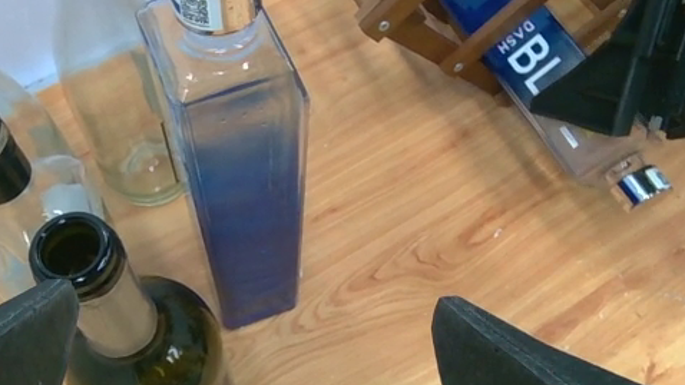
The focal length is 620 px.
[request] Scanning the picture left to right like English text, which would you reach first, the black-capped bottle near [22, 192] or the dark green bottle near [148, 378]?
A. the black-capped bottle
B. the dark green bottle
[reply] A.
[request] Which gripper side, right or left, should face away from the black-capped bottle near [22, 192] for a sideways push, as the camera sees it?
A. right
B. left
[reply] A.
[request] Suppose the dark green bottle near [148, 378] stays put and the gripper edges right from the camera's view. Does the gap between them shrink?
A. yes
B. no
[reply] B.
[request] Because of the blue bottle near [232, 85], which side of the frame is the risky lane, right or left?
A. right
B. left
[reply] B.
